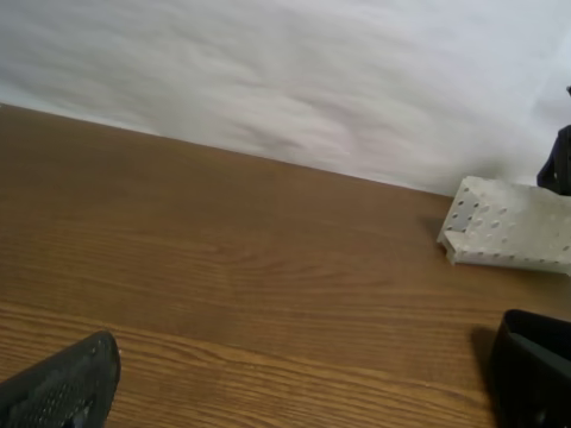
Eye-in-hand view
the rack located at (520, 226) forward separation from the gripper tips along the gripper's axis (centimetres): 34.2
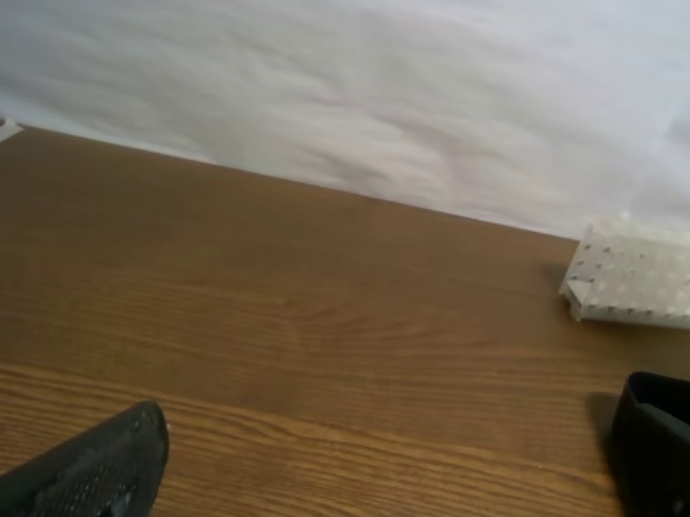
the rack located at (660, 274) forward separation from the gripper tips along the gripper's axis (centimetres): 34.2
